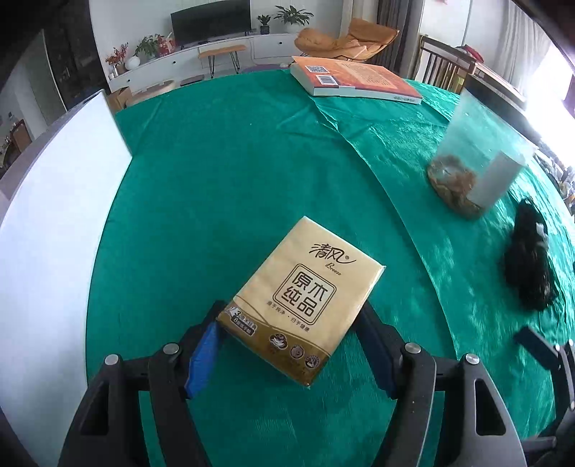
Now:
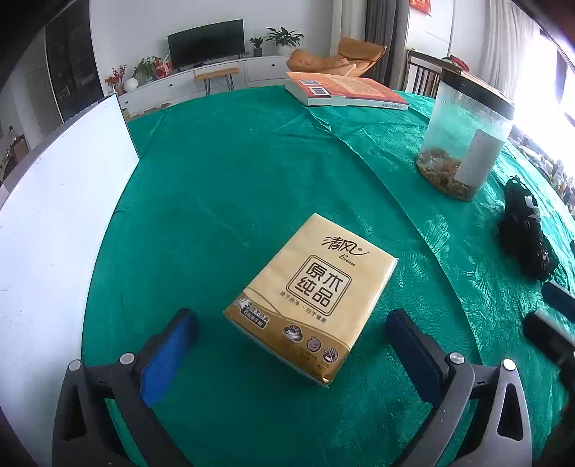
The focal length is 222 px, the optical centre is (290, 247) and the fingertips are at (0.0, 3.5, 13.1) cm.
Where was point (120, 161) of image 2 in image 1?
[111, 160]
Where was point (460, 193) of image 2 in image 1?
[470, 214]
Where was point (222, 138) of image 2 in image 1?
[219, 135]
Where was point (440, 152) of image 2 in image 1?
[454, 160]
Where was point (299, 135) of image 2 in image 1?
[303, 133]
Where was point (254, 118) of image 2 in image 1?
[255, 111]
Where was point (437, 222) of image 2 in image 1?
[443, 248]
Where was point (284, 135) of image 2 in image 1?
[286, 133]
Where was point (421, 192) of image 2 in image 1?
[430, 210]
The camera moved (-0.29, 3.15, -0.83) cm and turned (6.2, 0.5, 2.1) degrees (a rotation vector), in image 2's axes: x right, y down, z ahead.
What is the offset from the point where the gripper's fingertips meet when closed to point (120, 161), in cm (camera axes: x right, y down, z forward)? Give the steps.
Match in image 1: (111, 160)
Lens distortion: too large to triangulate
Estimated depth ≈ 17.2 cm
Right of the camera ≈ -18.1 cm
Down from the camera ≈ -9.2 cm
From the fingertips = (right, down, depth) − fingertips = (-18.1, -9.2, 17.2) − (0.0, 3.5, 13.1) = (-18.1, -12.7, 4.1) cm
Would the fingertips close on that exact spot? no
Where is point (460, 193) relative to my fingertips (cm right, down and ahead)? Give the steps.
Match in image 1: (470, 214)
Lens distortion: too large to triangulate
Estimated depth ≈ 16.3 cm
Right of the camera ≈ 16.4 cm
Down from the camera ≈ -5.1 cm
From the fingertips = (right, down, depth) − fingertips = (16.4, -5.1, 16.3) − (0.0, 3.5, 13.1) = (16.4, -8.6, 3.2) cm
Would the fingertips close on that exact spot? no
